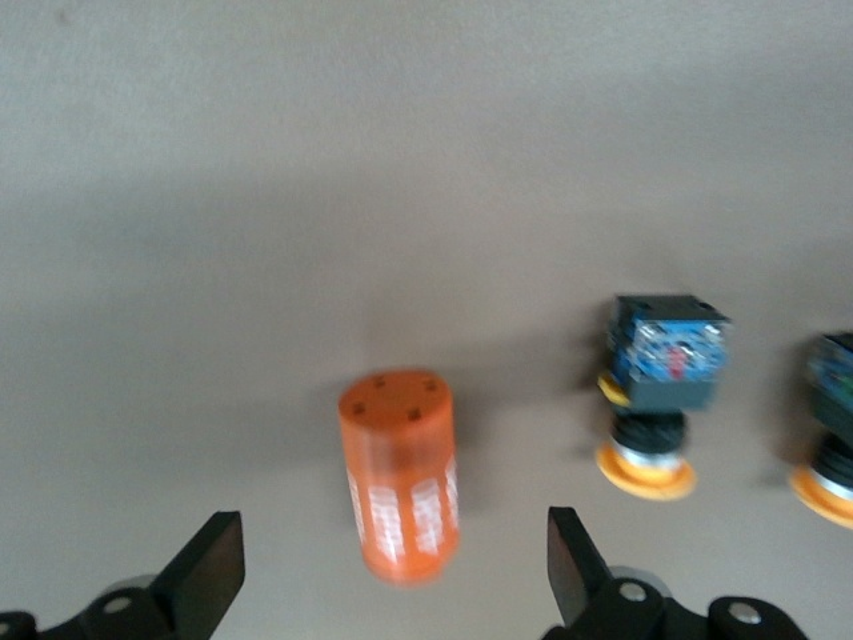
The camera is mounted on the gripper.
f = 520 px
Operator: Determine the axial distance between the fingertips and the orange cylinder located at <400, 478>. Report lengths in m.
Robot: ~0.031 m.
